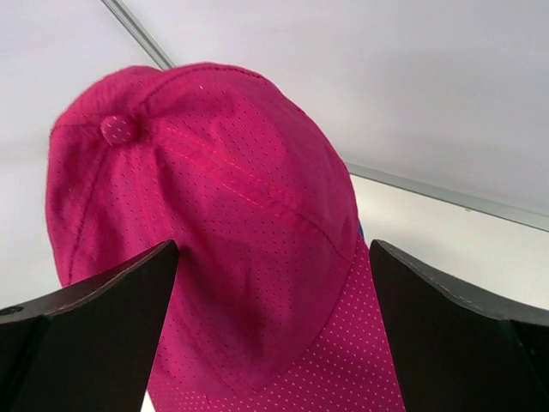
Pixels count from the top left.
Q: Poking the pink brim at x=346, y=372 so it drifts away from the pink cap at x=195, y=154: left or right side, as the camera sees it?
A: Left.
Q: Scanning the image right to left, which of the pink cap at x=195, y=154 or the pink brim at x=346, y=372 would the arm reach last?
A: The pink cap.
